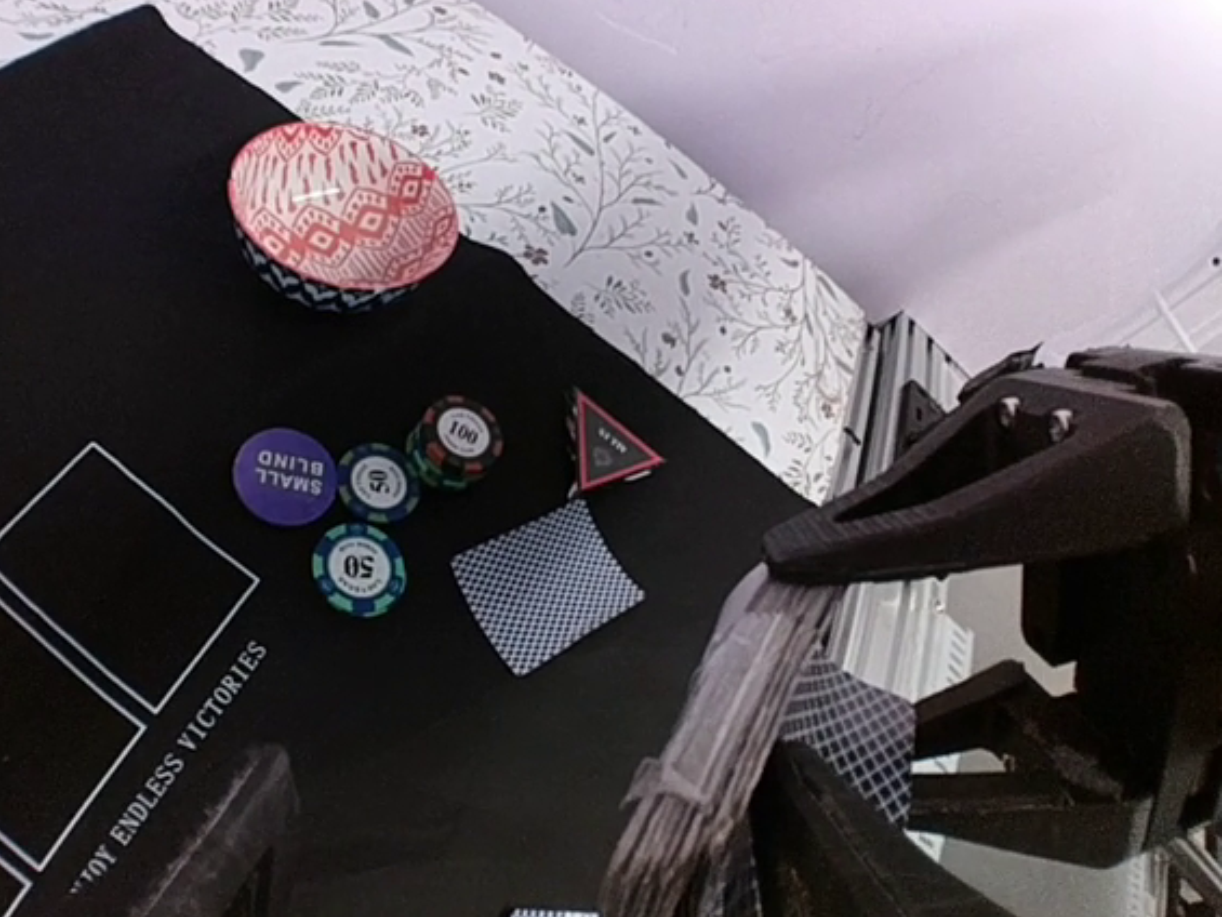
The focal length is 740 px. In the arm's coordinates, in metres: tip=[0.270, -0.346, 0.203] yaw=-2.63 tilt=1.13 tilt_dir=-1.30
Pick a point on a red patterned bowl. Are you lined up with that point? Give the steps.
Red patterned bowl: pixel (344, 221)
Spot straight below the gripper: (294, 828)
Error right in the picture ~ -0.024 m (measured in the arm's xy plane; from this camera angle, the point appears right of the landing spot)
Error up in the picture ~ 0.302 m
Picture right, in the arm's axes = (cos(yaw), sin(yaw)) = (cos(-2.63), sin(-2.63)) = (-0.872, -0.490)
Picture up, in the arm's axes = (-sin(yaw), cos(yaw)) = (0.490, -0.872)
Move = error right * picture right + error up * picture up = -0.024 * (-0.872, -0.490) + 0.302 * (0.490, -0.872) = (0.169, -0.252) m
New position = tip + move = (0.270, -0.346) + (0.169, -0.252) = (0.439, -0.598) m
Distance to move = sqrt(0.169**2 + (-0.252)**2) = 0.303 m
Lined up (within 0.02 m)? 0.303 >= 0.02, so no
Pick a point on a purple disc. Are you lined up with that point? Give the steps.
Purple disc: pixel (282, 474)
Spot straight below the gripper: (294, 828)
Error right in the picture ~ -0.025 m
Error up in the picture ~ 0.146 m
Picture right, in the arm's axes = (cos(yaw), sin(yaw)) = (cos(-2.63), sin(-2.63)) = (-0.872, -0.490)
Picture up, in the arm's axes = (-sin(yaw), cos(yaw)) = (0.490, -0.872)
Move = error right * picture right + error up * picture up = -0.025 * (-0.872, -0.490) + 0.146 * (0.490, -0.872) = (0.093, -0.115) m
New position = tip + move = (0.270, -0.346) + (0.093, -0.115) = (0.363, -0.461) m
Distance to move = sqrt(0.093**2 + (-0.115)**2) = 0.148 m
Lined up (within 0.02 m)? 0.148 >= 0.02, so no
